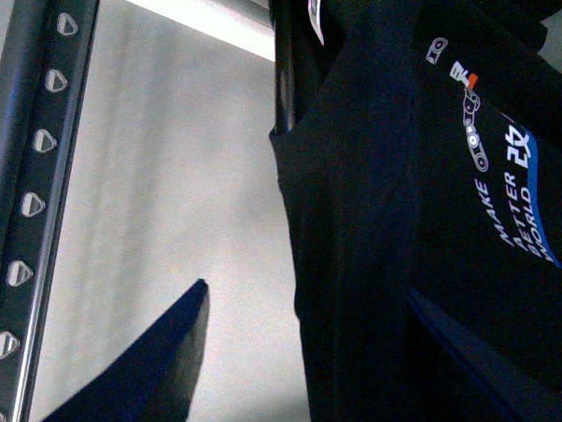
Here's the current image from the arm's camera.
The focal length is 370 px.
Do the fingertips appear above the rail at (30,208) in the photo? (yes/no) No.
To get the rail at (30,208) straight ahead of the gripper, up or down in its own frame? Down.
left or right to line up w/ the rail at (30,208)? Left.
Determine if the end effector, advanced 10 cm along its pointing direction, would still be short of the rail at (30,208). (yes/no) Yes.
